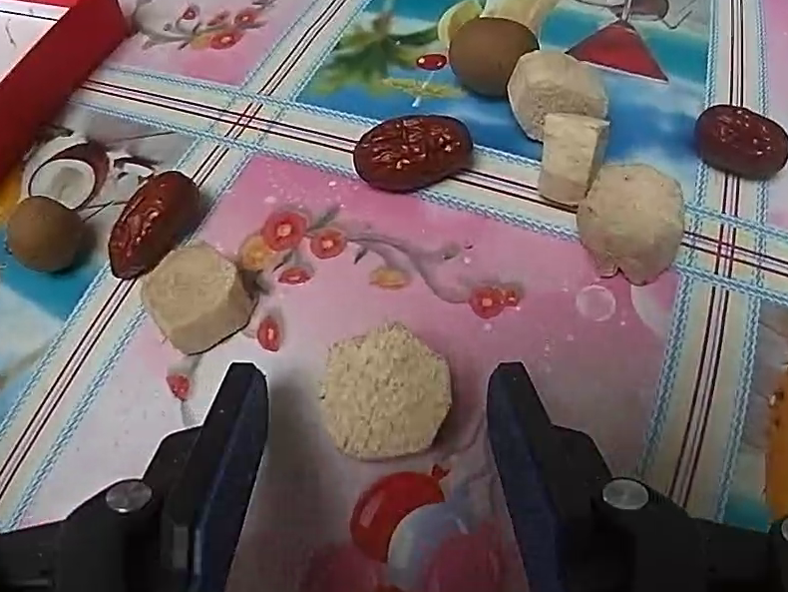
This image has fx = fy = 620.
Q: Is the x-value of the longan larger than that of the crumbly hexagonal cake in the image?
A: no
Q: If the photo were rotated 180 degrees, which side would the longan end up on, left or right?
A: right
